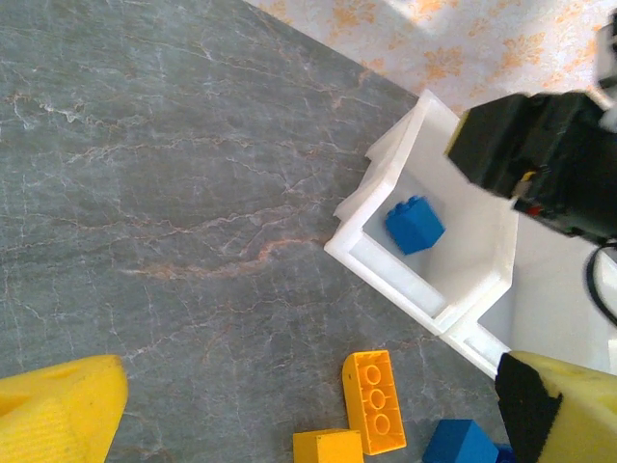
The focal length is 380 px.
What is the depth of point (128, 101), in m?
0.282
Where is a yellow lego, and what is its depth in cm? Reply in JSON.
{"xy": [375, 400], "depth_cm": 26.7}
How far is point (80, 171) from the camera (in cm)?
24.5
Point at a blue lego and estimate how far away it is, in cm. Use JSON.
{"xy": [415, 224], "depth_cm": 33.6}
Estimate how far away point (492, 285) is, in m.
0.288
